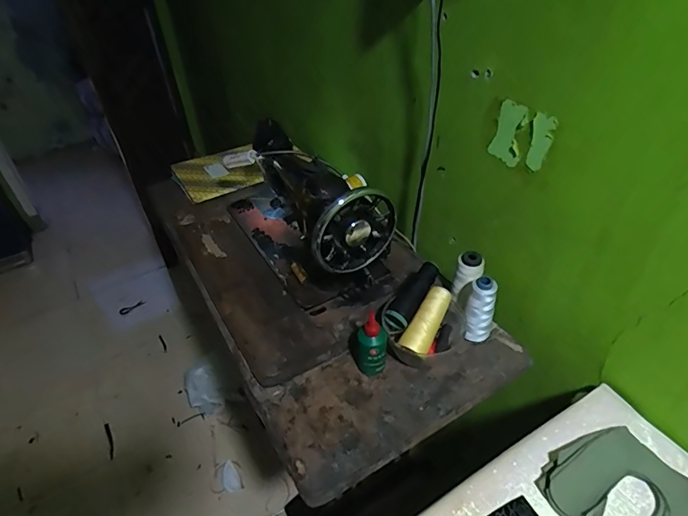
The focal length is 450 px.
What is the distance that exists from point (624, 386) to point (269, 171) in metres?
0.66

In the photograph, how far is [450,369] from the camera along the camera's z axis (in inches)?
26.21

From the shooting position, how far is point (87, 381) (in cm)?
151.4

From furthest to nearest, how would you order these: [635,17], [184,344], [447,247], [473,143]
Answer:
[184,344], [447,247], [473,143], [635,17]

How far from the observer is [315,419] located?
61.4 cm

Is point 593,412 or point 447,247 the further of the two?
point 447,247

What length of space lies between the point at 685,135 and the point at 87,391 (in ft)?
5.52

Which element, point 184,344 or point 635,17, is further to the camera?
point 184,344

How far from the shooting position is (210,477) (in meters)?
1.25

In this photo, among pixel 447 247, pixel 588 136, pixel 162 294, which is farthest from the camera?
pixel 162 294

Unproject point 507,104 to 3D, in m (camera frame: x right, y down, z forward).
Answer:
(0.216, -0.203, 0.592)

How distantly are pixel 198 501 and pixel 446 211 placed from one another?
3.350 feet

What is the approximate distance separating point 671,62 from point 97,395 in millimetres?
1671

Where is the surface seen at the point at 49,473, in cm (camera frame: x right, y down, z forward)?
(-84.9, 62.1, 127.7)

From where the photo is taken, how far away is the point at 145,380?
152.1 cm

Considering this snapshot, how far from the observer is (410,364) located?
66.1 centimetres

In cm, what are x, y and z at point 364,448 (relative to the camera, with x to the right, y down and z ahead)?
(2.6, 24.7, 58.0)

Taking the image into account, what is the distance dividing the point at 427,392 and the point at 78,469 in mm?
1176

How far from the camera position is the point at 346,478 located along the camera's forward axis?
557 millimetres

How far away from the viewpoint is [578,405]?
1.966 feet

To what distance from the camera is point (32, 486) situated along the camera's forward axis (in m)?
1.24

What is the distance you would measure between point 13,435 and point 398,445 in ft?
4.52
